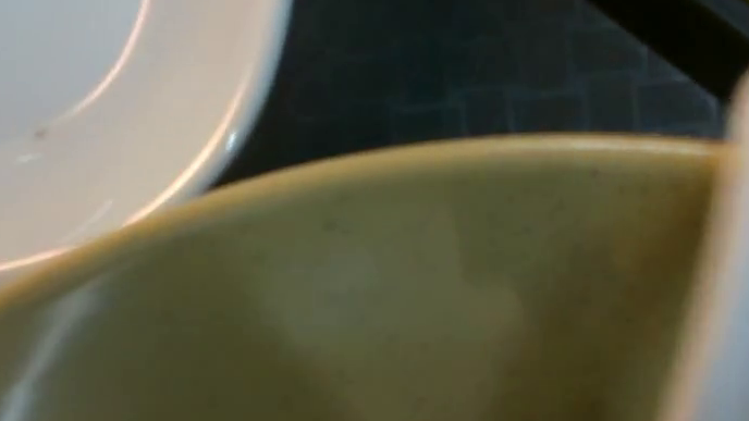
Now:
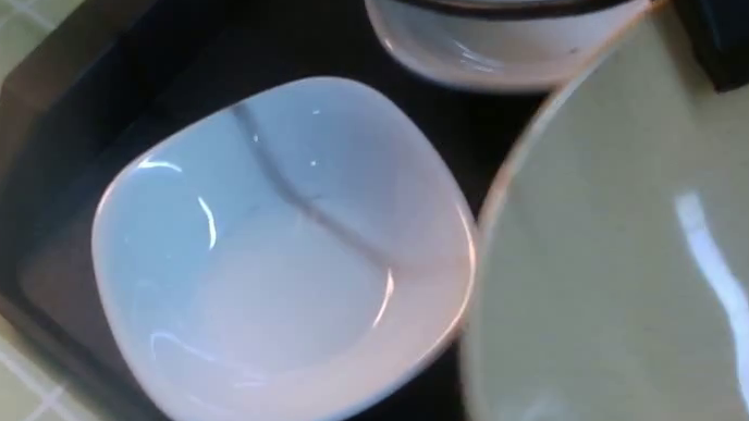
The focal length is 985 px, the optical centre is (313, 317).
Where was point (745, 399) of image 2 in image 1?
out of view
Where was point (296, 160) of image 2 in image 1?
out of view
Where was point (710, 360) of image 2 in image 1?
out of view
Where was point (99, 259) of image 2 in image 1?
out of view
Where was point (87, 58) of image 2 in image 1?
out of view
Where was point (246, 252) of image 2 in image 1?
out of view
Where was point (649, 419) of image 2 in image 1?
out of view
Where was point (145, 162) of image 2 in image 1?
out of view
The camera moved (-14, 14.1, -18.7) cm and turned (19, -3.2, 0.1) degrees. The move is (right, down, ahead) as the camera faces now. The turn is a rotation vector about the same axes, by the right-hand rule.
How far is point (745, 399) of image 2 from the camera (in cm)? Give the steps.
In image 1: out of view, so can't triangulate
Estimated depth ≈ 30.0 cm
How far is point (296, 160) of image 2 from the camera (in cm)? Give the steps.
In image 1: out of view, so can't triangulate
Estimated depth ≈ 36.2 cm
